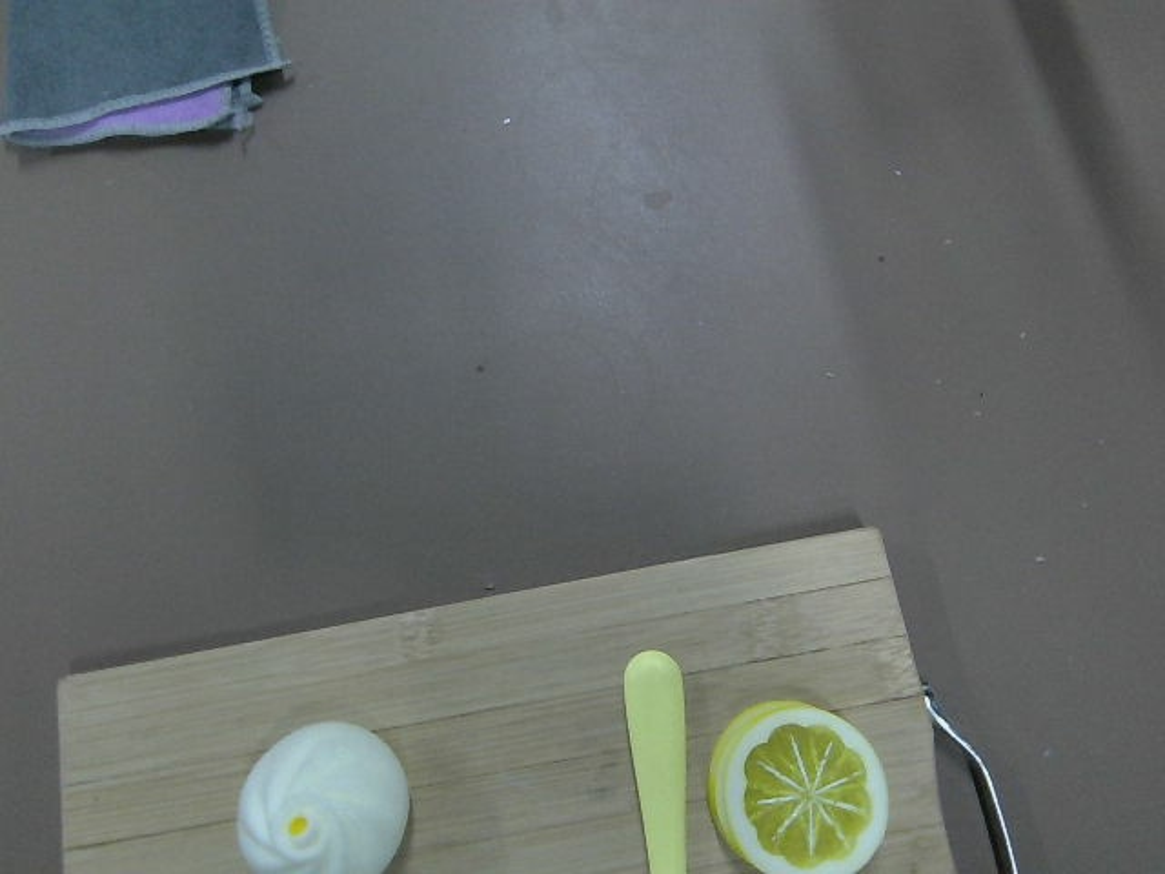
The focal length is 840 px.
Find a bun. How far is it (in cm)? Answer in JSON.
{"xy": [323, 805], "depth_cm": 28.1}
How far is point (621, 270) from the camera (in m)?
0.38
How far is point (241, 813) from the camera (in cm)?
29.1
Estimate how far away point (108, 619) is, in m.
0.35
